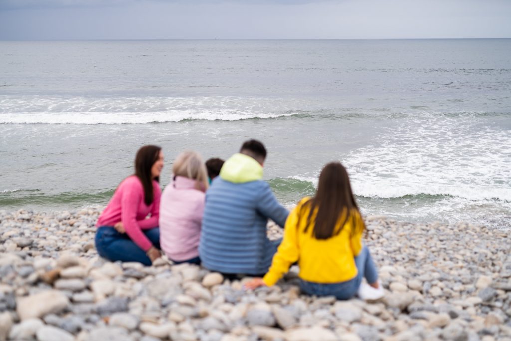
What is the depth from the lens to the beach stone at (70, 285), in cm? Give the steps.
Edge pixels: (54, 285), (86, 285)
Actual size across the view ≈ 27.8 cm
Size in the image = 86 − 54 = 32 px
Focal length ≈ 450 px
Depth = focal length × actual size / size in the image = 450 × 27.8 / 32 = 390.9 cm
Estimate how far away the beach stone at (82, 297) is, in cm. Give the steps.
Edge pixels: (71, 296), (94, 296)
Actual size across the view ≈ 18.7 cm
Size in the image = 94 − 71 = 23 px
Depth = focal length × actual size / size in the image = 450 × 18.7 / 23 = 365.9 cm
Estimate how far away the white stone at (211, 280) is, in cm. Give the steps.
Edge pixels: (201, 283), (223, 276)
Actual size across the view ≈ 22.2 cm
Size in the image = √((223 − 201)² + (283 − 276)²) = 23 px
Depth = focal length × actual size / size in the image = 450 × 22.2 / 23 = 434.3 cm
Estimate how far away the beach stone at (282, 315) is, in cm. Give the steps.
Edge pixels: (275, 304), (290, 328)
Actual size across the view ≈ 23.0 cm
Size in the image = √((290 − 275)² + (328 − 304)²) = 28 px
Depth = focal length × actual size / size in the image = 450 × 23.0 / 28 = 369.6 cm
